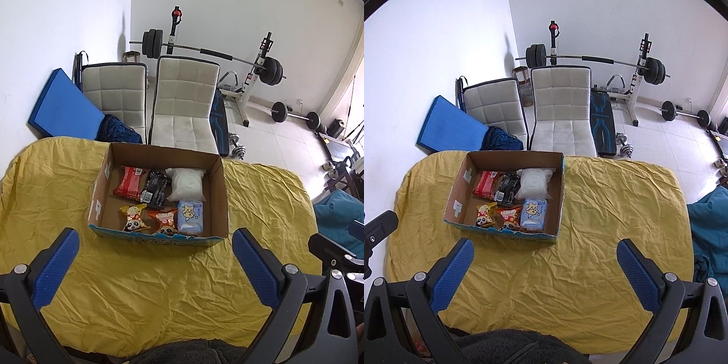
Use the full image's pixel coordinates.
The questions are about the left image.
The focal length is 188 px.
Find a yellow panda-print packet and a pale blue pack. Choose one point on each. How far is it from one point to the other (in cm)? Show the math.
Yellow panda-print packet: at (133, 216), depth ≈ 47.4 cm
Pale blue pack: at (190, 216), depth ≈ 49.5 cm
Difference in the image plane ≈ 15.2 cm
Depth difference = 49.5 − 47.4 = 2.1 cm
Total distance = √(difference in the image plane² + depth difference²) = √(15.2² + 2.1²) = 15.3 cm
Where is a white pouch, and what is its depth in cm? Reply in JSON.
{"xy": [186, 184], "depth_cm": 52.0}
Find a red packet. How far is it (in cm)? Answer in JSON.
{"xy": [129, 182], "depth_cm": 53.1}
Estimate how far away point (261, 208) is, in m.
0.566
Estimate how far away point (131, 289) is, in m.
0.416
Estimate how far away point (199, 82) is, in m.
1.055
